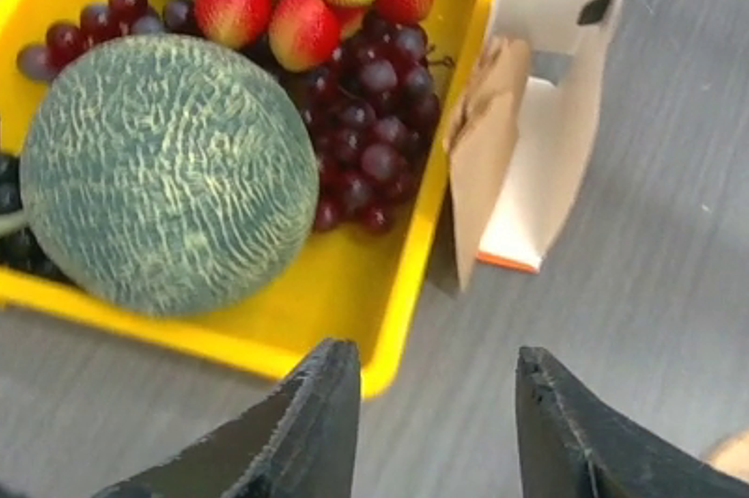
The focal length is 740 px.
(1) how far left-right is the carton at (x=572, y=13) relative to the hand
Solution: right: 3.0 inches
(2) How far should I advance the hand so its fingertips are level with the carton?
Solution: ~11.8 inches
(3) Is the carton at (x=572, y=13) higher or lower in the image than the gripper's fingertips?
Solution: higher
